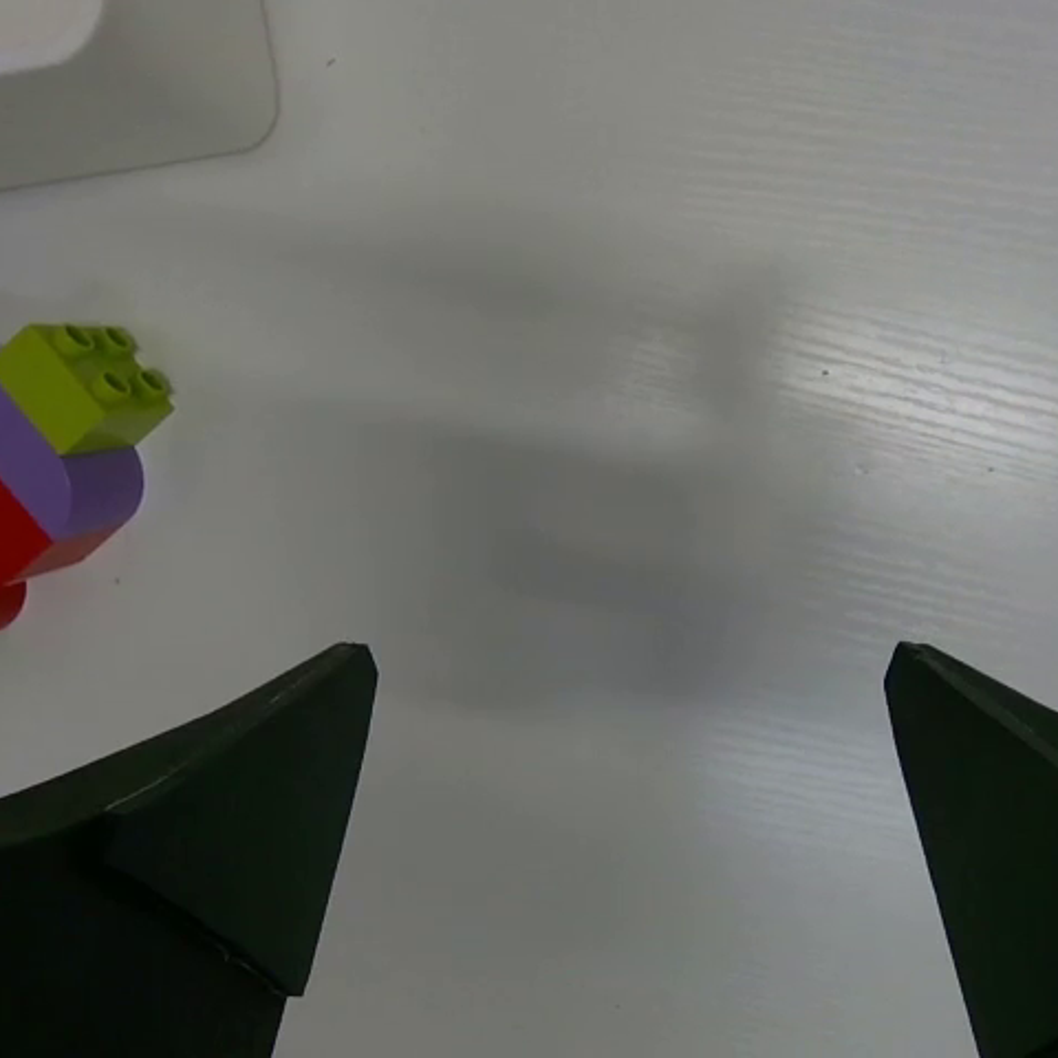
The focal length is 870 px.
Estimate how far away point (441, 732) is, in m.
0.277
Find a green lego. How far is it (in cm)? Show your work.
Location: (78, 380)
Endpoints: (36, 324), (136, 444)
Size in pixels = sqrt((136 - 36)**2 + (444 - 324)**2) = 156 px
Physical size ~ 4.2 cm
Distance from the camera = focal length * physical size / size in pixels = 870 * 4.2 / 156 = 23.4 cm
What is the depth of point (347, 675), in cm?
13.6
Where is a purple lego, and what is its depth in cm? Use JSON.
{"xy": [71, 494], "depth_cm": 24.2}
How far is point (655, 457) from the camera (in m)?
0.254
